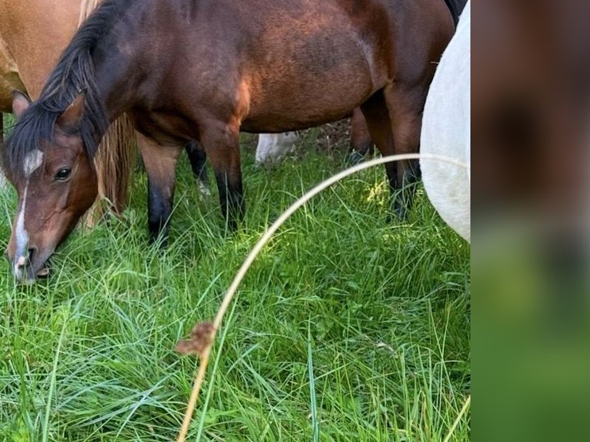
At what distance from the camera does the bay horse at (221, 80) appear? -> Approx. 4.45 m
